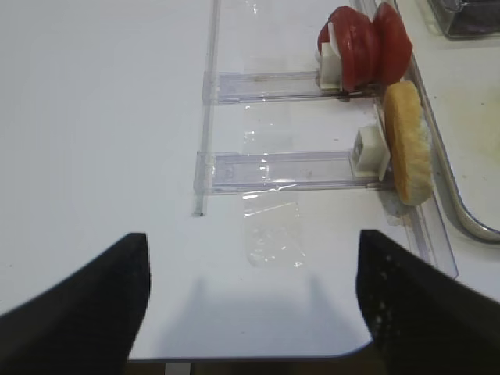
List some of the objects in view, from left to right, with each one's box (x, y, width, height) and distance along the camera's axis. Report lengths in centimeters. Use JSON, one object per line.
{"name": "clear acrylic rack", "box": [194, 0, 264, 277], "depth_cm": 35.7}
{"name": "red tomato slice", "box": [317, 23, 13, 31], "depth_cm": 36.4}
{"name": "white plastic block", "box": [320, 23, 22, 67], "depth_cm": 35.8}
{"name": "red tomato slice", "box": [330, 7, 27, 85], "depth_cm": 34.1}
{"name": "red tomato slice", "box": [351, 12, 29, 74], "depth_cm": 32.6}
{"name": "white plastic block", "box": [352, 117, 39, 64], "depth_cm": 29.0}
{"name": "red tomato slice", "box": [373, 2, 39, 83], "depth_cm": 32.3}
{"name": "bread slice", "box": [384, 81, 49, 124], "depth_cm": 23.6}

